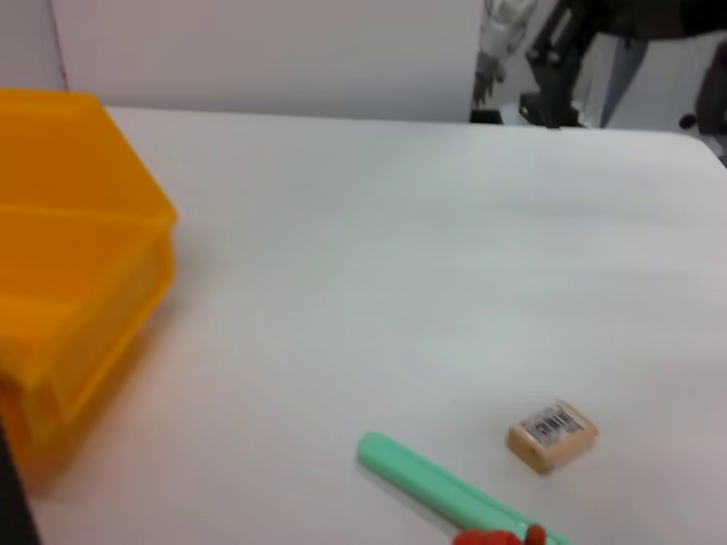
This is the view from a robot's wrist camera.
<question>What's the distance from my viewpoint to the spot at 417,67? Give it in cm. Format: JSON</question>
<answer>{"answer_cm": 67.6}</answer>
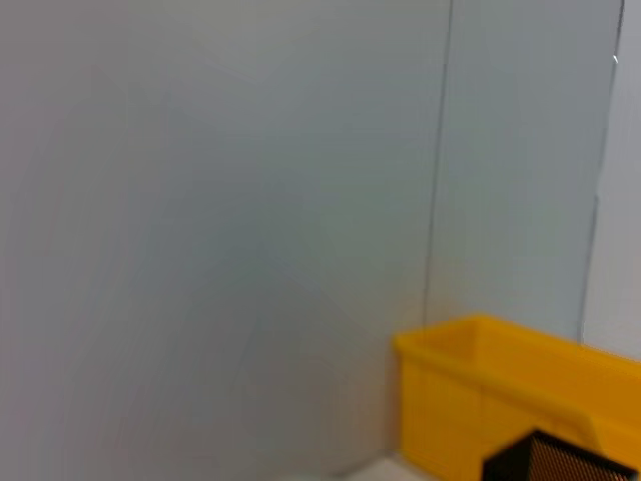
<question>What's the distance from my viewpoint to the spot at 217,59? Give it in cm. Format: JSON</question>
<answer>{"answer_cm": 38.4}</answer>
